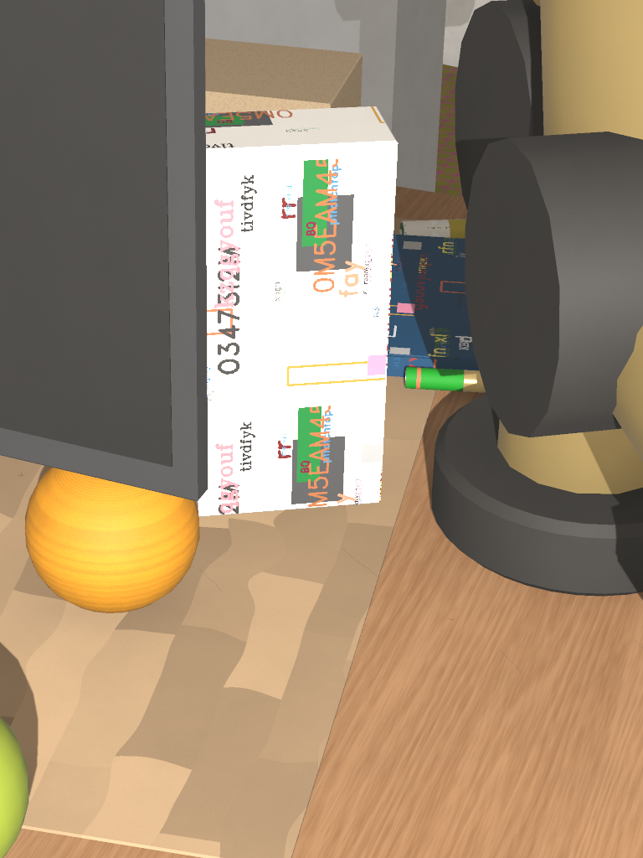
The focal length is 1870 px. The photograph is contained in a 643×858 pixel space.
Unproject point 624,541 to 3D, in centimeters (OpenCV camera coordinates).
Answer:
(12.2, 4.5, 75.2)

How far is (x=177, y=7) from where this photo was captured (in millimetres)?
532

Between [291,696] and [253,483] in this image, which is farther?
[253,483]

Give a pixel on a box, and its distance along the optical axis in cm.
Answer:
(297, 307), 76.7 cm

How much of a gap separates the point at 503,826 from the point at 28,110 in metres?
0.291

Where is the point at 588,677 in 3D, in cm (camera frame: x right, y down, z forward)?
(10.3, 9.6, 72.2)

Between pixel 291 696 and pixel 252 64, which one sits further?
pixel 252 64

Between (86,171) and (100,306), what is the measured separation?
45 mm

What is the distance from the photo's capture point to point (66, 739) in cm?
68.1

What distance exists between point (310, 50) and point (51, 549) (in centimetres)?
47.5

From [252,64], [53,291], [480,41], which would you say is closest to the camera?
[53,291]

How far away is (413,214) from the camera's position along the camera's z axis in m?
1.101

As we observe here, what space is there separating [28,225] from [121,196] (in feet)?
0.119

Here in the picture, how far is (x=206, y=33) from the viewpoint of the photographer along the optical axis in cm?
292.5

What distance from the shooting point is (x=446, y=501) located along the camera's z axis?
791 millimetres

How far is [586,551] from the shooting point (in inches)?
29.69

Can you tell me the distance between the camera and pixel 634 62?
1.989ft

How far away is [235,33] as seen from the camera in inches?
114.51
